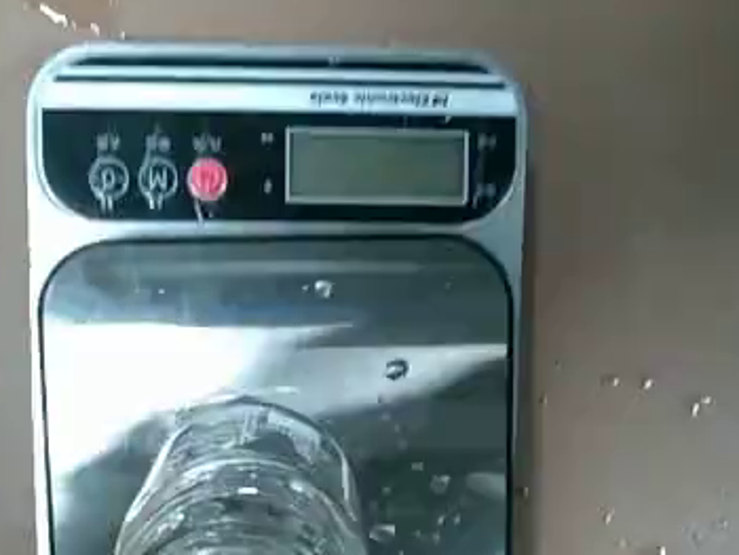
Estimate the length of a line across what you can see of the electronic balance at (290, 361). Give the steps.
Physical span ~ 14.6 cm
Endpoints: (33, 356), (521, 366)
Span in the image = sqrt((521 - 33)**2 + (366 - 356)**2) = 488 px
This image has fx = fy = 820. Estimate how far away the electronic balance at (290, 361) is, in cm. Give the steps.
Depth = focal length * physical span / span in the image = 820 * 14.6 / 488 = 24.5 cm
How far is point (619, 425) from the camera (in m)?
0.272
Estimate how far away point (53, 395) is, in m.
0.242
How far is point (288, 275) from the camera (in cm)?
24.0
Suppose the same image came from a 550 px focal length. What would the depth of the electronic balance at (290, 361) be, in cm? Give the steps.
Depth = focal length * physical span / span in the image = 550 * 14.6 / 488 = 16.5 cm
